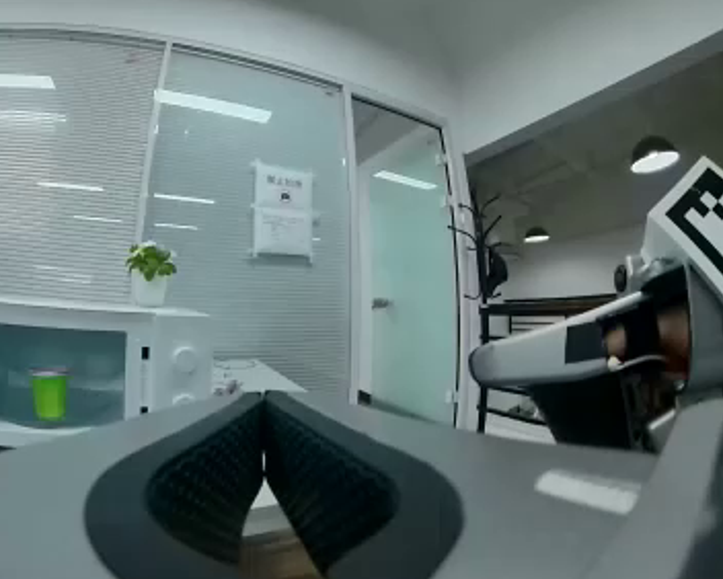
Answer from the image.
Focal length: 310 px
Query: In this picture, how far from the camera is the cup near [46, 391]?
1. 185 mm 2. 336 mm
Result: 2
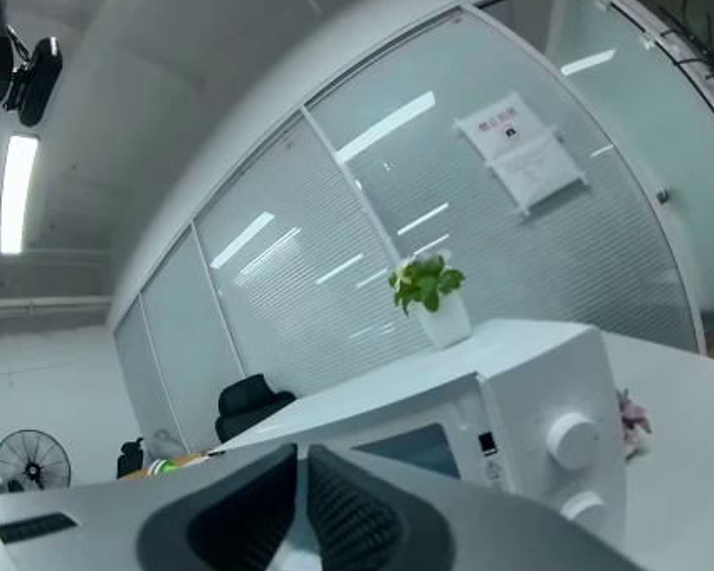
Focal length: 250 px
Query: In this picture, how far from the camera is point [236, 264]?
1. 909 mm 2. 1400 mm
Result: 2
